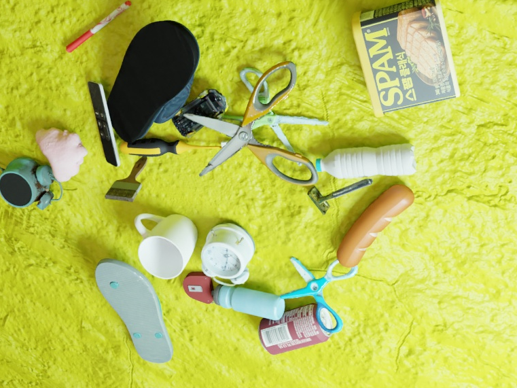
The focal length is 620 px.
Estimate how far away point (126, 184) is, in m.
0.982
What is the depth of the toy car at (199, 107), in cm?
96.1
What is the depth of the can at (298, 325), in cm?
103.6
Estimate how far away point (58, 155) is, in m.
1.048
